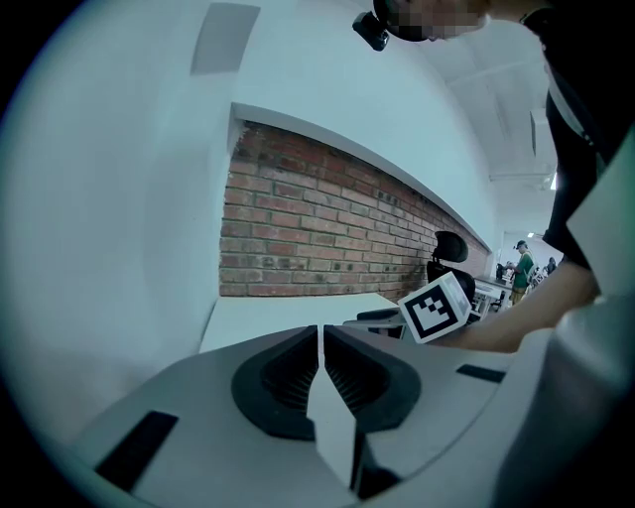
The distance between the lens and point x=405, y=308 is 17.2 cm.
Measured in 3D, the distance from point x=260, y=169 to the black office chair at x=447, y=248 is 109.8 cm.
The distance from the camera to point x=187, y=178 is 22.8 cm.
From point x=405, y=308 to point x=259, y=278 it is 52.9 cm.
